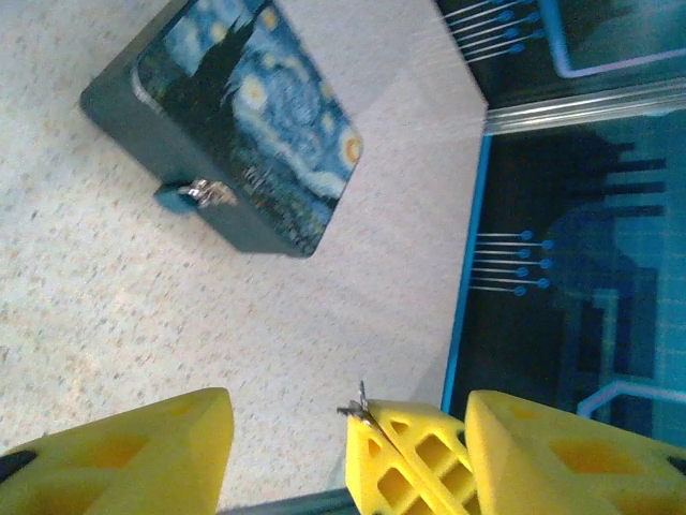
Operator: Would you say the starry-night tin at (252, 118) or the key at (360, 407) is farther from the gripper's fingertips?
Robot: The starry-night tin
Operator: Can you say whether moving the gripper left would take it away from the tiny padlock at (177, 196)? True or false?
Robot: False
Operator: Answer up or down. In the frame, which way is the tiny padlock at (177, 196) from the starry-night tin at (252, 118)?
Robot: Down
Operator: For the tiny padlock at (177, 196) to reach the key at (360, 407), which depth direction relative to the camera is needed: farther or closer?
Robot: Closer
